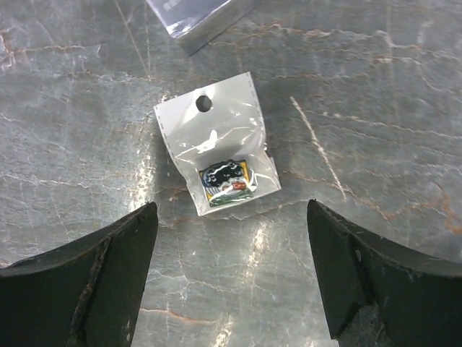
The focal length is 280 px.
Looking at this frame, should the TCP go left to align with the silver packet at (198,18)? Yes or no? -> yes
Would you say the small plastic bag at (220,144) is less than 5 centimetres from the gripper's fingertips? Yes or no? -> yes
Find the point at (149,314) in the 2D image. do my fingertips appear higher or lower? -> Higher.
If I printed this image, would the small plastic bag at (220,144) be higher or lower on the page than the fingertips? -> Higher.
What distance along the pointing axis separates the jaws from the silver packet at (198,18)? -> Approx. 3.1 centimetres.
